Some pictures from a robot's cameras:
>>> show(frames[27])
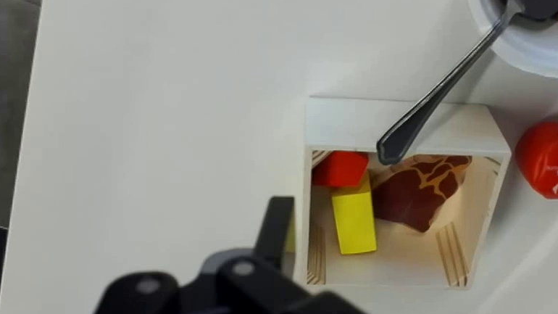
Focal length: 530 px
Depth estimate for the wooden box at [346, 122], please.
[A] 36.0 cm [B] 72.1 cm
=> [A]
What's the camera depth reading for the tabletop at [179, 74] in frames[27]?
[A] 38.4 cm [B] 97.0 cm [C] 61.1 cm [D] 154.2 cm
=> [A]
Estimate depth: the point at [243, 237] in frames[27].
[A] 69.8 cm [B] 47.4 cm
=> [B]
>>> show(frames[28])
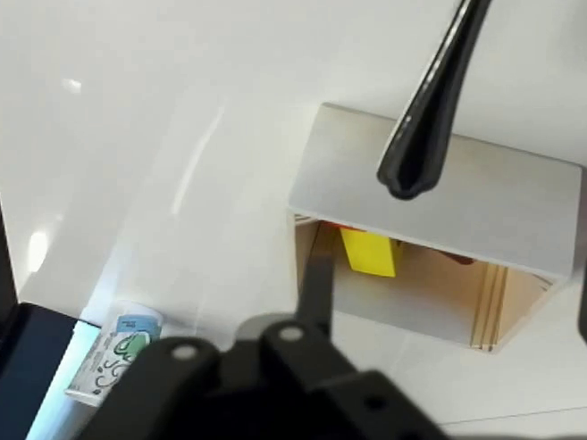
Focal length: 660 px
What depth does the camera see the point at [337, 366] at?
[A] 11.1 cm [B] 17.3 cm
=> [A]
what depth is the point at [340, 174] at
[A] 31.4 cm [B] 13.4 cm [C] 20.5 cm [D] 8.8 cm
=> [A]
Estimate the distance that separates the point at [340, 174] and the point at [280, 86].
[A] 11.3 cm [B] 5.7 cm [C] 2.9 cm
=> [B]
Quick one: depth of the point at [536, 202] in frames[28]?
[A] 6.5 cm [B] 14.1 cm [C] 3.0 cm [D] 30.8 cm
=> [D]
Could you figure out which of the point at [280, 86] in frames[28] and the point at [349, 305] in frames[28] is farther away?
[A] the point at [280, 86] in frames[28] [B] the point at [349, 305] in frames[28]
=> [B]
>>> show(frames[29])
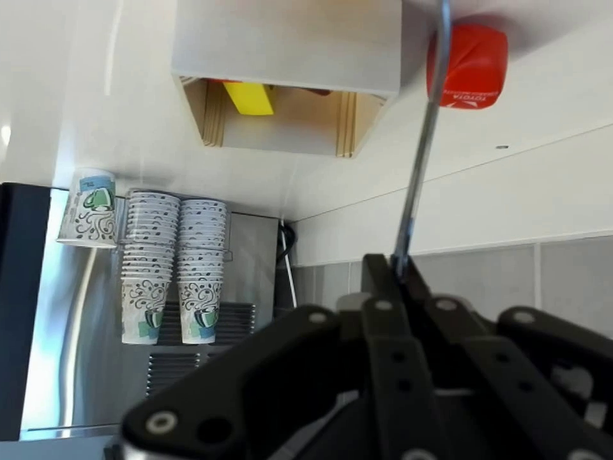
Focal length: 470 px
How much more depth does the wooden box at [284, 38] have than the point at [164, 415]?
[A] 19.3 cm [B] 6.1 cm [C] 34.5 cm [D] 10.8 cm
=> [A]
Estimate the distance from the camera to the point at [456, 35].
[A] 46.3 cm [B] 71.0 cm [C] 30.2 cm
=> [C]
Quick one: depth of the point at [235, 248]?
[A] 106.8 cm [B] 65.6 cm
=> [A]
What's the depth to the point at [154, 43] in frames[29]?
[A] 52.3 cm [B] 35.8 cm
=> [B]
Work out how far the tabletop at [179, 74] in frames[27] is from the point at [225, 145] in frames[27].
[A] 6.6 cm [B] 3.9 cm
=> [A]
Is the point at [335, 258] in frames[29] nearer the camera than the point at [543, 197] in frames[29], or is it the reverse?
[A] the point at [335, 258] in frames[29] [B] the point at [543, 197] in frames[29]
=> [B]
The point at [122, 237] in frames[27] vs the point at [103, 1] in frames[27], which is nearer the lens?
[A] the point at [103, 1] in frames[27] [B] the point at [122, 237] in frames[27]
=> [A]
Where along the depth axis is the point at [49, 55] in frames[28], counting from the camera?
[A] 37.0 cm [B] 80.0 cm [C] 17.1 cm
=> [A]
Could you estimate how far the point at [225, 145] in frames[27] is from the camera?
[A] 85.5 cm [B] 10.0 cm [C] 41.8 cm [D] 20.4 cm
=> [C]
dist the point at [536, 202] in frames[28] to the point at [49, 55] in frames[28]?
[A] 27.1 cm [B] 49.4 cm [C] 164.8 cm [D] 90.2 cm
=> [A]
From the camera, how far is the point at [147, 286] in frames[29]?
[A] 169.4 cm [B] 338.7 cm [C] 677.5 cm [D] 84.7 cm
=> [D]
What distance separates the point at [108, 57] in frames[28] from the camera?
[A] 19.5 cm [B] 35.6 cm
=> [B]
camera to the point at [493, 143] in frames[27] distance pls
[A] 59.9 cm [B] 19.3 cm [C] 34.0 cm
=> [C]
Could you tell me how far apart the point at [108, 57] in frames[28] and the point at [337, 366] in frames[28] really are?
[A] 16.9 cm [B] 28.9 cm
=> [B]
